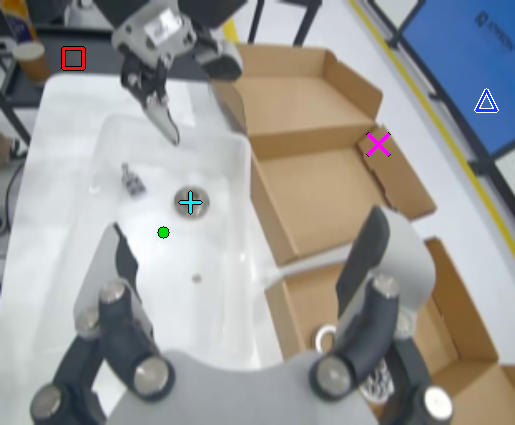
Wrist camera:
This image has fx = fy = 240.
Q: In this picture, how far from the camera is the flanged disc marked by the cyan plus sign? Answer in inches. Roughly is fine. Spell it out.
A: fifteen inches
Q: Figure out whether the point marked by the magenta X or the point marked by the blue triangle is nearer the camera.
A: the point marked by the magenta X
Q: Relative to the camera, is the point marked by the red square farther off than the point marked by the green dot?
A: yes
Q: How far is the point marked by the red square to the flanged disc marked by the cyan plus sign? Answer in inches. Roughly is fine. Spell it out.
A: twenty-six inches
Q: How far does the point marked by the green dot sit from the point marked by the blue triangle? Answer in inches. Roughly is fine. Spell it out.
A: eighty-two inches
